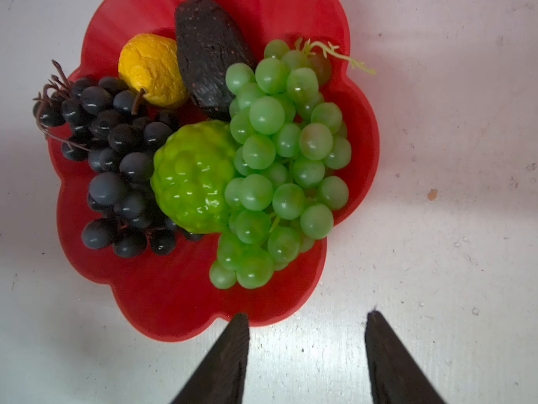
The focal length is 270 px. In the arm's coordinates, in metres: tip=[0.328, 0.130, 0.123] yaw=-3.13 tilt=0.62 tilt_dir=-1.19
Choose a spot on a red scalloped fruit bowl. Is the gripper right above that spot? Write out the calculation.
Red scalloped fruit bowl: pixel (281, 3)
Going straight down, the gripper lands at: (342, 262)
Gap right in the image ≈ -0.033 m
Gap up in the image ≈ 0.169 m
Image right, in the arm's axes = (cos(yaw), sin(yaw)) = (cos(-3.13), sin(-3.13)) = (-1.000, -0.012)
Image up, in the arm's axes = (-sin(yaw), cos(yaw)) = (0.012, -1.000)
Move = gap right × image right + gap up × image up = -0.033 × (-1.000, -0.012) + 0.169 × (0.012, -1.000) = (0.035, -0.169) m
Target = tip + move = (0.328, 0.130) + (0.035, -0.169) = (0.363, -0.039) m
Distance to move = √(0.035² + (-0.169)²) = 0.173 m
Lined up (within 0.02 m)? 0.173 ≥ 0.02, so no
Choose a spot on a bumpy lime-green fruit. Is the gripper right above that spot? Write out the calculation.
Bumpy lime-green fruit: pixel (194, 170)
Going straight down, the gripper lands at: (342, 262)
Gap right in the image ≈ -0.075 m
Gap up in the image ≈ 0.060 m
Image right, in the arm's axes = (cos(yaw), sin(yaw)) = (cos(-3.13), sin(-3.13)) = (-1.000, -0.012)
Image up, in the arm's axes = (-sin(yaw), cos(yaw)) = (0.012, -1.000)
Move = gap right × image right + gap up × image up = -0.075 × (-1.000, -0.012) + 0.060 × (0.012, -1.000) = (0.076, -0.059) m
Target = tip + move = (0.328, 0.130) + (0.076, -0.059) = (0.404, 0.071) m
Distance to move = √(0.076² + (-0.059)²) = 0.096 m
Lined up (within 0.02 m)? 0.096 ≥ 0.02, so no
